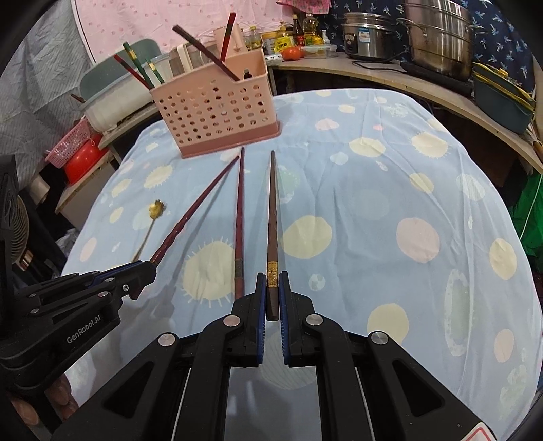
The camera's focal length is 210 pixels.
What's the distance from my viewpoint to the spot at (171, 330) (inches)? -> Approximately 6.0 inches
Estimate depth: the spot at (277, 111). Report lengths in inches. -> Approximately 14.6 inches
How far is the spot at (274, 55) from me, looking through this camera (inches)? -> Approximately 31.4 inches
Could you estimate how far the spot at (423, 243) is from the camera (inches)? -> Approximately 6.1 inches
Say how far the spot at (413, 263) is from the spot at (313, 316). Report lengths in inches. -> Approximately 5.0 inches
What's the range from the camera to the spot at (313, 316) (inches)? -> Approximately 3.0 inches
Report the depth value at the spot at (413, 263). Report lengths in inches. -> Approximately 5.8 inches
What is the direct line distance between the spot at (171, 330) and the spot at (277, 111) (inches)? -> Approximately 15.8 inches
